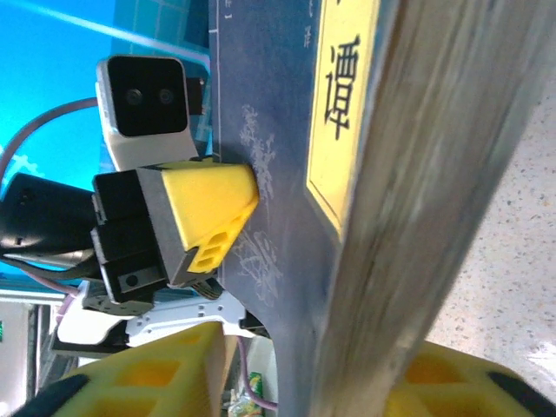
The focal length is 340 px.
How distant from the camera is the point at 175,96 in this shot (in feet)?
0.647

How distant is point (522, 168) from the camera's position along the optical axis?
286mm

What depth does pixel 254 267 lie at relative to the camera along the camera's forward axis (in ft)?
0.428

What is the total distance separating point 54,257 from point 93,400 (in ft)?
0.650

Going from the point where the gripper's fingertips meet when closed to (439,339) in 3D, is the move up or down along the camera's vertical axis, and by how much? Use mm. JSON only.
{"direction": "down", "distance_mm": 93}

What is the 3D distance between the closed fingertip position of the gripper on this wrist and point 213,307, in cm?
35.8

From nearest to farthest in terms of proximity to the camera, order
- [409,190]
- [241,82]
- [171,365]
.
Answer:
[409,190] → [171,365] → [241,82]

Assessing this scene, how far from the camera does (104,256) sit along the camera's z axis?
0.554 feet

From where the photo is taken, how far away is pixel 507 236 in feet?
0.946

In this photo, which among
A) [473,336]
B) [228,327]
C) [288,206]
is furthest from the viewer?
[228,327]

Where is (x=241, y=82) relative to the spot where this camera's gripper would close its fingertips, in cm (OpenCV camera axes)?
(-1.5, -8.1, 2.9)

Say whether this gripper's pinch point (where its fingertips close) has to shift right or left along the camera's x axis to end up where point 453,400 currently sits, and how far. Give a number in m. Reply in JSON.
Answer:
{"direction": "right", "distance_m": 0.029}

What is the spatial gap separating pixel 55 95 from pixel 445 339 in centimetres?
61.6

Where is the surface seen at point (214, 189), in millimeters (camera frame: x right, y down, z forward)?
(-24, -8, 128)

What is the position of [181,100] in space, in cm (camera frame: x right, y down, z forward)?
(-5.8, -6.6, 20.0)

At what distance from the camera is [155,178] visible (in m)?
0.135

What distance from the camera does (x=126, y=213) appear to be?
17.4 centimetres

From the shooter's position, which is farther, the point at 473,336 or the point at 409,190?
the point at 473,336

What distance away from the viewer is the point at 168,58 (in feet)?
0.626

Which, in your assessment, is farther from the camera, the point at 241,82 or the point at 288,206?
the point at 241,82

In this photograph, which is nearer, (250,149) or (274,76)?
(274,76)

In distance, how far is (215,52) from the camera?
5.37 inches

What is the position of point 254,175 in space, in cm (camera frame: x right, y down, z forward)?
(-0.9, -1.3, 12.6)

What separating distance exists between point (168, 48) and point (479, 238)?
1.805ft

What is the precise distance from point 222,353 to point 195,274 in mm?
65

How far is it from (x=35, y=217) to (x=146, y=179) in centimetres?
11.7

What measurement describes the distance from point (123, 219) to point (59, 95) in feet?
1.523
